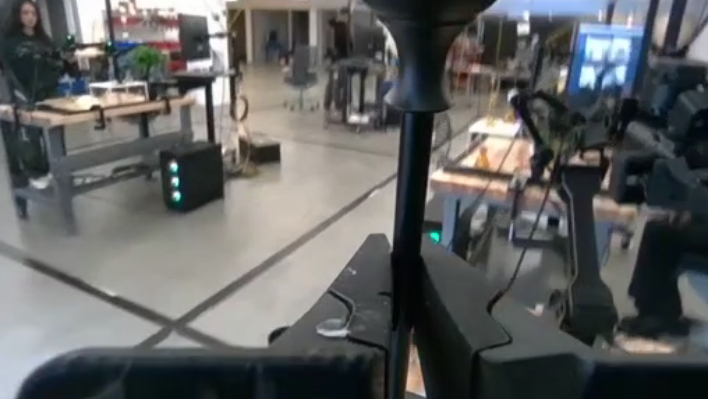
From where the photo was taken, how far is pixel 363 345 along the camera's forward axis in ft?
0.20

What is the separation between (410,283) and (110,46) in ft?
13.83

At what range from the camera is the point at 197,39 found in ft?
14.07

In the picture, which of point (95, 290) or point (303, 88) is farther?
point (303, 88)

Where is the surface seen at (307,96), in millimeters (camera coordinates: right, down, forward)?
(-664, -1460, 6406)

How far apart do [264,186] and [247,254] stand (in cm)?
136.9

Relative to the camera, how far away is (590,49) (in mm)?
2780

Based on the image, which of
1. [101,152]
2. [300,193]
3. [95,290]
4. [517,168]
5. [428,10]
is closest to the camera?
[428,10]

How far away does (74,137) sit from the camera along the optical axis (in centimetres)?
353.6

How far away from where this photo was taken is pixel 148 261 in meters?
2.91

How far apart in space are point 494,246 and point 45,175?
321.0cm

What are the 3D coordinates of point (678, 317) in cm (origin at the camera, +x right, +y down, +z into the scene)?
(150.3, 54.6, 207.1)

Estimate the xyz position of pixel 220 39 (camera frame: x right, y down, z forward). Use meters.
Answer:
(-1.390, -1.668, 4.674)

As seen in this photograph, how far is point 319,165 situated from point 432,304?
16.273 feet

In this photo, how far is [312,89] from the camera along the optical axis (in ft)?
20.88

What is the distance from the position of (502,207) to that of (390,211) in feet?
6.42

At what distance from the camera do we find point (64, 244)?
3.07 metres

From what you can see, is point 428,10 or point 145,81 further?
point 145,81

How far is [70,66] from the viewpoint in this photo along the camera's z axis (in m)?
3.38

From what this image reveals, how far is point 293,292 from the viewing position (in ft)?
8.61

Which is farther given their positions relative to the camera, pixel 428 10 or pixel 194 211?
pixel 194 211

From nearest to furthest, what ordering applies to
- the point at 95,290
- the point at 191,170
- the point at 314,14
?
the point at 95,290, the point at 191,170, the point at 314,14

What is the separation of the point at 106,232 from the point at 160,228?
365mm
